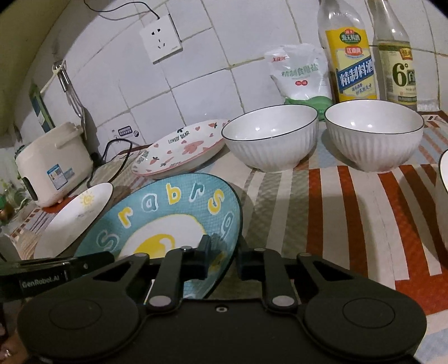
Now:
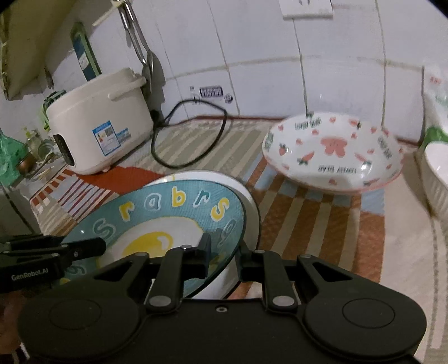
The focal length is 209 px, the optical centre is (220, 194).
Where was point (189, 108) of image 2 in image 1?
[115, 146]
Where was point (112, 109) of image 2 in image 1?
[59, 154]
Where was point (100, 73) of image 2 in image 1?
[54, 126]
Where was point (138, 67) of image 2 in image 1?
[78, 120]
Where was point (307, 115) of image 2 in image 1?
[178, 131]
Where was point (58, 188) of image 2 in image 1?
[29, 222]
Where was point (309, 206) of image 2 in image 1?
hidden
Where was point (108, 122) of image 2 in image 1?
[57, 165]
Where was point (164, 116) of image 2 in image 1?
[101, 156]
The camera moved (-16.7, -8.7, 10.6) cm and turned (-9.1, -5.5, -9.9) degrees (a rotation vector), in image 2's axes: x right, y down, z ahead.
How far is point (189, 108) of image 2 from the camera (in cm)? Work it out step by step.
Match in image 1: (115, 146)
Lens distortion: too large to triangulate
Depth by eye ≈ 50.1 cm
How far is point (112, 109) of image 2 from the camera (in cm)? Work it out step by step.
Match in image 1: (59, 154)
Lens distortion: too large to triangulate
Depth by eye ≈ 38.5 cm
